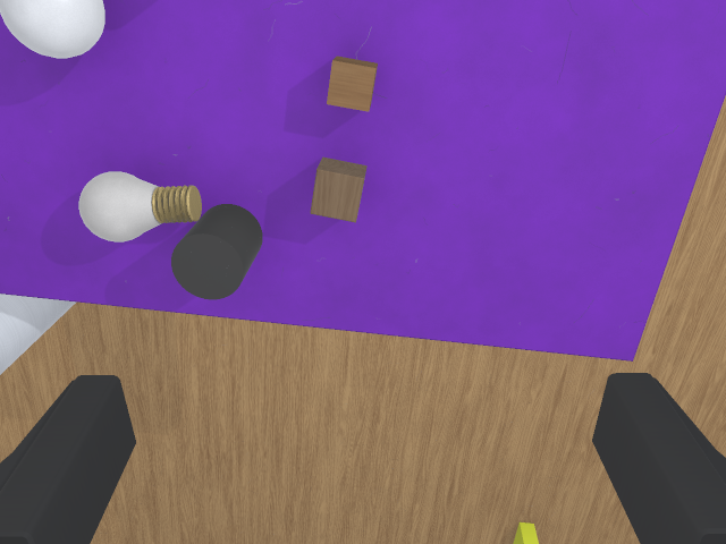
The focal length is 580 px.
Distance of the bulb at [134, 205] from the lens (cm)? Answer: 39.0 centimeters
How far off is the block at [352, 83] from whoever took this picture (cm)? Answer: 36.1 centimeters
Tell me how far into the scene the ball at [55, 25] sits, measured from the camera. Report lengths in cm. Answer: 33.1 centimeters
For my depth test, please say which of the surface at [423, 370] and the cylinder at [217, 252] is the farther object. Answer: The surface at [423, 370]
